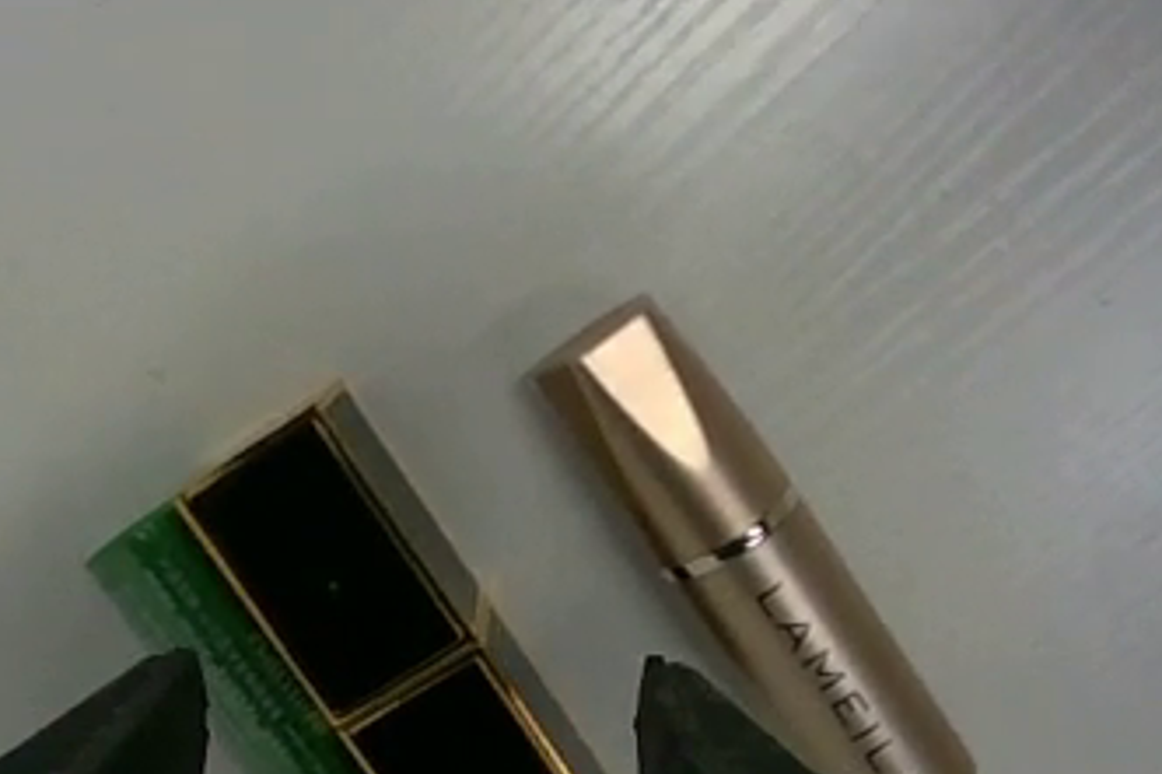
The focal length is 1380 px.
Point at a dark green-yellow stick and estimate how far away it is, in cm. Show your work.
Location: (267, 712)
Edges: (236, 754), (309, 699)
Span in pixels = sqrt((309 - 236)^2 + (754 - 699)^2) = 91 px
Physical span ≈ 1.3 cm
Depth = focal length * physical span / span in pixels = 1380 * 1.3 / 91 = 19.7 cm
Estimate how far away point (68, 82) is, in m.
0.184
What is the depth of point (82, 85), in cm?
18.4
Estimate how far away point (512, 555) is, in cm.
19.6
